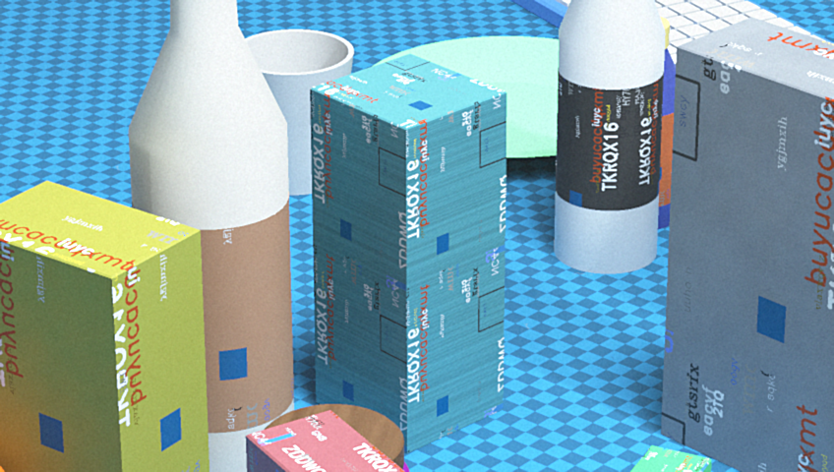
For this image, determine the depth of the box located at (x=409, y=245). Round it. Answer: Around 1.4 m.
How far does the camera sit from the point at (x=374, y=242)? Round it. Answer: Around 1.4 m.
Tell me how far into the scene the point at (x=300, y=411) sits, measured from the camera. Round it. Answer: Around 1.2 m.
